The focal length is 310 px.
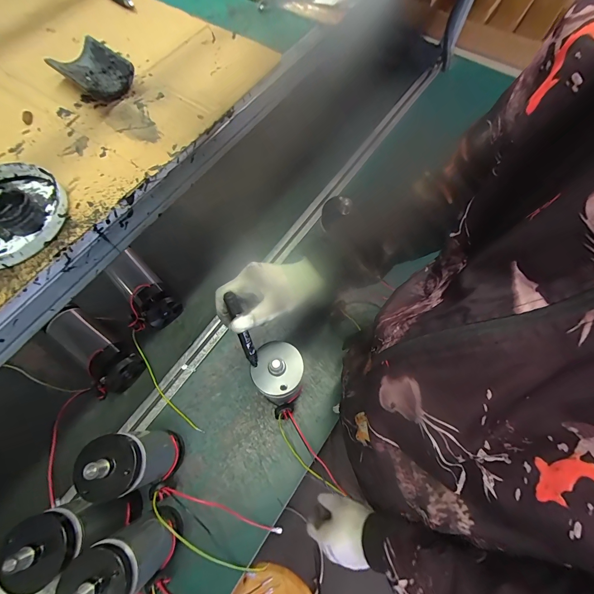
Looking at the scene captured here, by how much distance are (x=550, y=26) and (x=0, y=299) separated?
5.451 feet

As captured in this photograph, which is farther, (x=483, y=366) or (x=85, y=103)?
(x=85, y=103)

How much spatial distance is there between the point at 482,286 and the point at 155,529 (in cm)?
57.4

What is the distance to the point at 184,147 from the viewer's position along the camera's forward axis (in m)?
0.365

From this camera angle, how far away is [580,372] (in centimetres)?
16.0

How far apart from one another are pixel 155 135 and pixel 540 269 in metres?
0.407

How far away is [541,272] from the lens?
200 mm

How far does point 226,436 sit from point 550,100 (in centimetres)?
65.3

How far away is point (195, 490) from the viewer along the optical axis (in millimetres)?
581

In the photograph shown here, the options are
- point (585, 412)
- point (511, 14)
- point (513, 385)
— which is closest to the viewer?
point (585, 412)

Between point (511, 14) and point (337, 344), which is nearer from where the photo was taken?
point (337, 344)

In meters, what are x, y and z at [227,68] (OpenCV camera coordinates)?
(-0.093, -0.305, 0.414)

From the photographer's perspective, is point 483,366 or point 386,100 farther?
point 386,100

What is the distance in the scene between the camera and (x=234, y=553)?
1.803 ft

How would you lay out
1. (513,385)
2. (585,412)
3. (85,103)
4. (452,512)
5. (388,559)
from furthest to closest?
(85,103), (388,559), (452,512), (513,385), (585,412)

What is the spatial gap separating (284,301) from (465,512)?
26.9 centimetres

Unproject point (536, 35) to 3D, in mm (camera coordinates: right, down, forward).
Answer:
(813, -890, 1056)

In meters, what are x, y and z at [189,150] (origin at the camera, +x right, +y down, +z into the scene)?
(-0.130, -0.176, 0.375)

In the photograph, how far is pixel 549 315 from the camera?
0.187 m

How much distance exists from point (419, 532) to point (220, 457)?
38.1 cm

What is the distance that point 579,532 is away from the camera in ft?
0.516

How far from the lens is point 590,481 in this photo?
0.513 ft

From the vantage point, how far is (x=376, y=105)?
4.032ft
